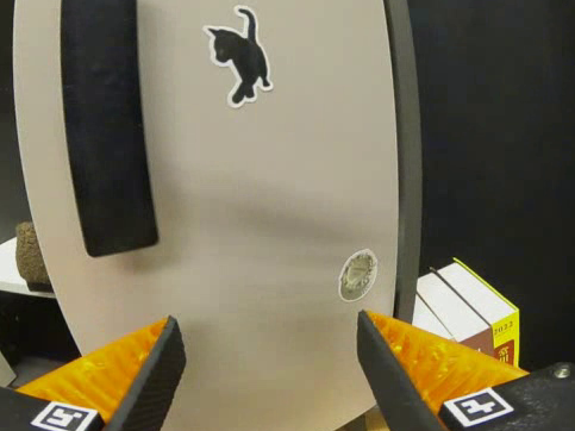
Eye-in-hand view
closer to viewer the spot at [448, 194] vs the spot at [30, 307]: the spot at [30, 307]
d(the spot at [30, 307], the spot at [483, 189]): 0.95 m
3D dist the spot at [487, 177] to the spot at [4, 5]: 1.05 m
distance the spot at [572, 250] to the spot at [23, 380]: 1.20 m
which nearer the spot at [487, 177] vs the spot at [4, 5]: the spot at [4, 5]
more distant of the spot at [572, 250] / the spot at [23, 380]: the spot at [572, 250]
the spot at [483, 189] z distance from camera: 0.81 m
